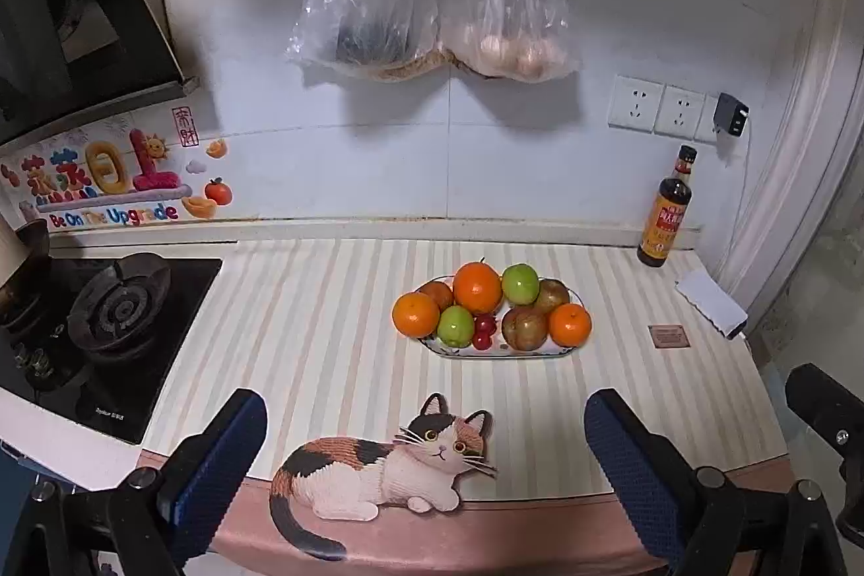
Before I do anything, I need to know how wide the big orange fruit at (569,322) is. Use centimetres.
6.2 centimetres
